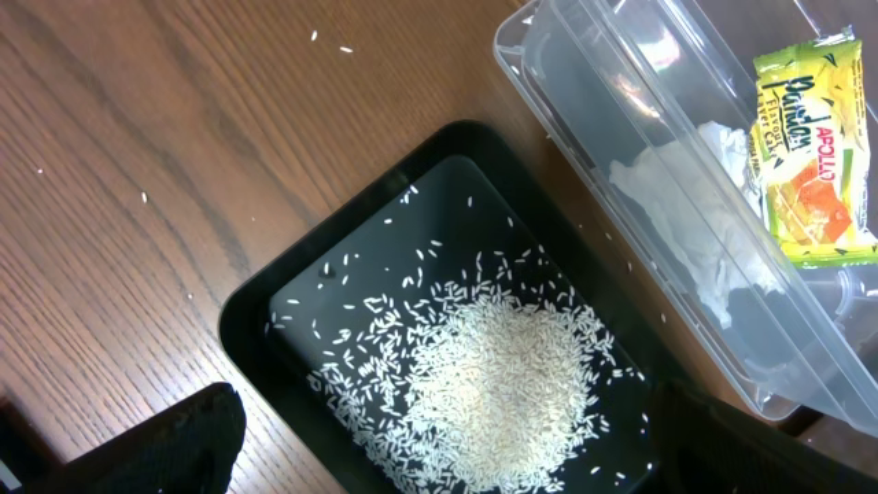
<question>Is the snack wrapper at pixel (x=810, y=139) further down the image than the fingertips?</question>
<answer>no</answer>
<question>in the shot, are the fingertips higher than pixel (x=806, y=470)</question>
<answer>yes</answer>
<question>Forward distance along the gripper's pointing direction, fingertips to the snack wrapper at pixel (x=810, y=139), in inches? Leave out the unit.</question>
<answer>7.3</answer>
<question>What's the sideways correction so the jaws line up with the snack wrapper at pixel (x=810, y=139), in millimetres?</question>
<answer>213 to the right</answer>
